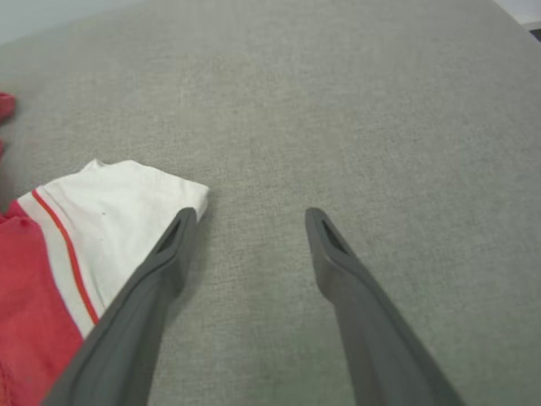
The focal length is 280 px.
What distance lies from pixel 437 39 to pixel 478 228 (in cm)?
17.6

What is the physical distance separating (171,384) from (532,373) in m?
0.185

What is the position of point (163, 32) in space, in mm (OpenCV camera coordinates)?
(-114, -182, 280)

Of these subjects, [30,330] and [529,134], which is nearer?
[30,330]

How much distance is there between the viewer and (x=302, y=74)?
0.231 m

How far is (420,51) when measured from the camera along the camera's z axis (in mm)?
237

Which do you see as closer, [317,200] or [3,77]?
[317,200]

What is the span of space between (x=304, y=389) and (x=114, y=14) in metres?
0.436

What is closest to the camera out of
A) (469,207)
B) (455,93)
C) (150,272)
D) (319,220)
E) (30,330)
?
(150,272)

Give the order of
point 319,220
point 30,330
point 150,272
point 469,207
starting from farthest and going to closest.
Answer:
point 469,207
point 30,330
point 319,220
point 150,272

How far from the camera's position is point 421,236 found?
16.7 centimetres

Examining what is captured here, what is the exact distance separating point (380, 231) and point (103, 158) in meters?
0.207

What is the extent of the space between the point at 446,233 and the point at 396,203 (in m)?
0.031

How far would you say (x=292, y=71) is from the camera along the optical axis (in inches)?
9.18

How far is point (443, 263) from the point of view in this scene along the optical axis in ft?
0.524

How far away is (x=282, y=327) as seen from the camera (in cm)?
15.6

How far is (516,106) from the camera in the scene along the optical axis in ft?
0.667

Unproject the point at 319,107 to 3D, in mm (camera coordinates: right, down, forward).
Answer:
(38, -73, 214)

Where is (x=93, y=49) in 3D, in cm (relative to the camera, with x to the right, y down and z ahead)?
(-19.5, -16.9, 28.1)

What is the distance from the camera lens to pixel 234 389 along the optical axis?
14.8 cm

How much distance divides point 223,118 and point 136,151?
73 mm

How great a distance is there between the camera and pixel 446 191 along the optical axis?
0.178 m

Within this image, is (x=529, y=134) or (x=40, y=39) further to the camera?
(x=40, y=39)
